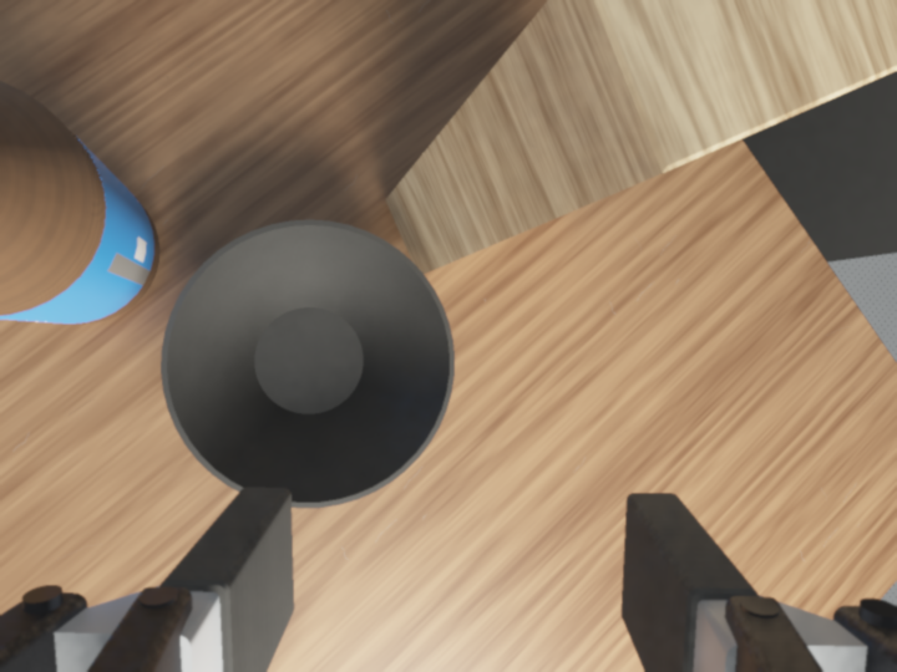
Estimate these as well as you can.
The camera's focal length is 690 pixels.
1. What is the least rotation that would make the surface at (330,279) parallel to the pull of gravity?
38 deg.
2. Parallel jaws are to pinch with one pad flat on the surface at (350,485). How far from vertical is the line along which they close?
59 deg.
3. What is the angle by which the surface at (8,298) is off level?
62 deg.
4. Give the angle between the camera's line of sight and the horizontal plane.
76 deg.
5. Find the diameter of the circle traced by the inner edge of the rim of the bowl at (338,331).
4 in.
